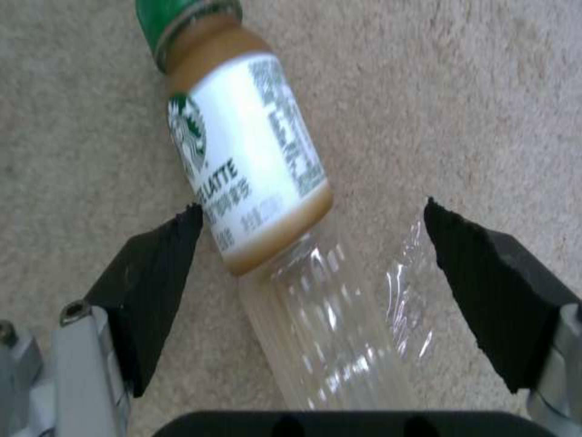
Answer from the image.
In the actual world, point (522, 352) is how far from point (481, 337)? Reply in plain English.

roughly 0.6 inches

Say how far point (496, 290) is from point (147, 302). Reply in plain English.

It's about 4.2 inches.

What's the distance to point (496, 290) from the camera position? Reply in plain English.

Close to 3.7 inches.

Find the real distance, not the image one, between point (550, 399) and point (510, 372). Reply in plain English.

Around 0.5 inches.

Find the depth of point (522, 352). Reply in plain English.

It's 3.3 inches away.

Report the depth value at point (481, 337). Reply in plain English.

3.9 inches, roughly.

